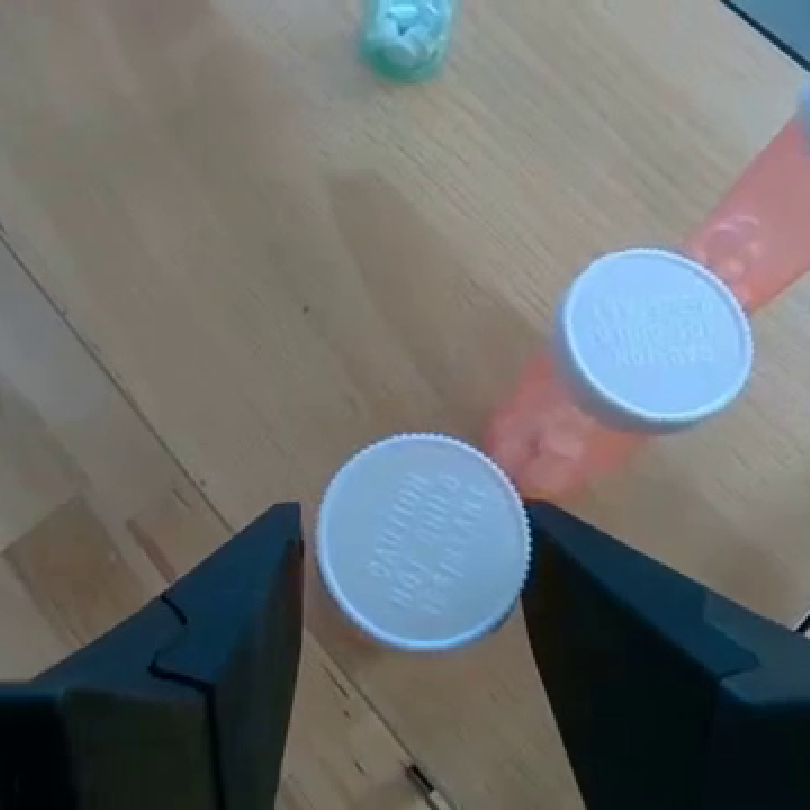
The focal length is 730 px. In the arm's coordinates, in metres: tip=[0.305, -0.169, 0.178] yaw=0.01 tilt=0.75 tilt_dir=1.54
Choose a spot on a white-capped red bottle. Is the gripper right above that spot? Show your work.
White-capped red bottle: at (426, 541)
Spot straight below the gripper: (422, 530)
Offset right in the picture ≈ -0.002 m
Offset up in the picture ≈ -0.006 m
Picture right, in the arm's axes = (cos(yaw), sin(yaw)) = (cos(0.01), sin(0.01)) = (1.000, 0.010)
Picture up, in the arm's axes = (-sin(yaw), cos(yaw)) = (-0.010, 1.000)
Move = offset right × picture right + offset up × picture up = -0.002 × (1.000, 0.010) + (-0.006) × (-0.010, 1.000) = (-0.002, -0.006) m
New position = tip + move = (0.305, -0.169) + (-0.002, -0.006) = (0.303, -0.175) m
Length of the move = √((-0.002)² + (-0.006)²) = 0.006 m
Lined up (within 0.02 m)? 0.006 < 0.02, so yes
